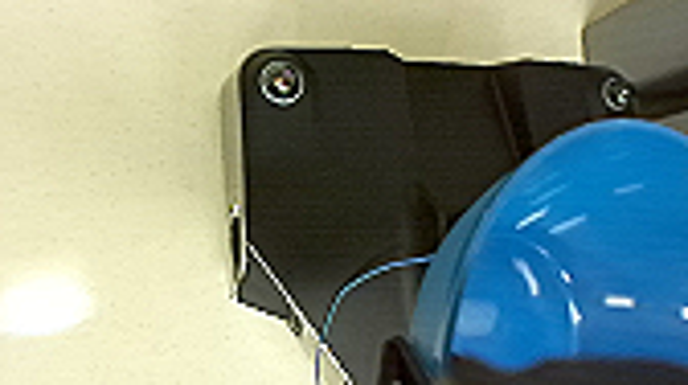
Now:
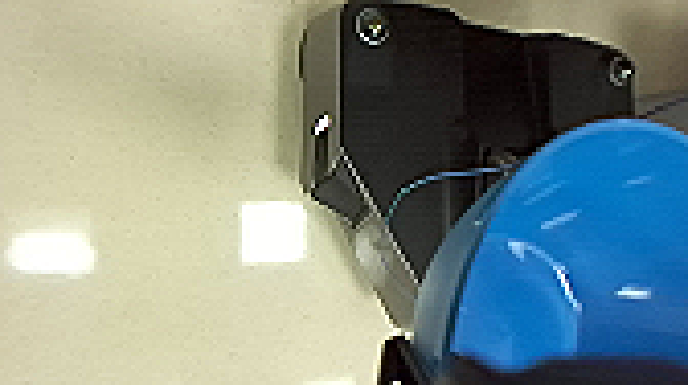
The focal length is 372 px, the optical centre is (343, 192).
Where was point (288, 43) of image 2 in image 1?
[220, 108]
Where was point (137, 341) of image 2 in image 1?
out of view
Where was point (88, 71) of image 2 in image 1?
out of view
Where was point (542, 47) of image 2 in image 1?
[512, 76]
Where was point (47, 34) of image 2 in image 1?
out of view
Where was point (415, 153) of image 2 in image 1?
[356, 237]
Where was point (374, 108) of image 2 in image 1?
[293, 185]
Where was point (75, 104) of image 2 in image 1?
out of view
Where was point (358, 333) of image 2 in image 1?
out of view
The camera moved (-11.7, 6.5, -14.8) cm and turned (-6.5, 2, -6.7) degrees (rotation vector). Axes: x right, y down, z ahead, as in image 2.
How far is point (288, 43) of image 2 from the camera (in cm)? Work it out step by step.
Same point in image 1: (220, 108)
Lens distortion: small
Without the rotation = (220, 108) rotated by (6.5, -2, 6.7) degrees = (215, 46)
Shift in x = 215 − 288 = -73 px
Pixels from centre = 215 − 343 = -128 px
Depth = (focal length × move right − pixels from centre × move ahead) / shift = (372 × (-11.7) − (-128) × (-14.8)) / (-73) = (-4352.4 − 1894.4) / (-73) = -6246.8 / (-73) = 85.6 cm
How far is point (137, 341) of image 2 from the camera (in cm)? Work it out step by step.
Same point in image 1: out of view, so can't triangulate
Depth ≈ 80.7 cm
